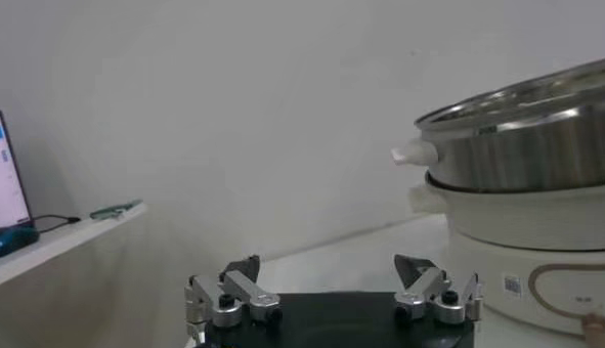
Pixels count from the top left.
Q1. the spot at pixel (548,224) further than 6 in from cam
Return a boolean.
A1. true

Q2. the spot at pixel (484,207) further than 9 in from cam
Return a boolean.
A2. true

Q3. the spot at pixel (419,175) further than 70 in from cam
Return a boolean.
A3. false

Q4. the spot at pixel (286,130) further than 60 in from cam
Return a boolean.
A4. false

Q5. the spot at pixel (67,132) further than 60 in from cam
Return a boolean.
A5. false

Q6. the spot at pixel (322,238) further than 17 in from cam
Return a boolean.
A6. true

Q7. Tell me how far into the scene the spot at pixel (552,222) sits, measured from the camera. Give it in inches. Roughly is fine.
A7. 11 in

Q8. In the actual world, the spot at pixel (548,224) is how far from the spot at pixel (484,207)? Give it in inches. Roughly is fine.
A8. 2 in

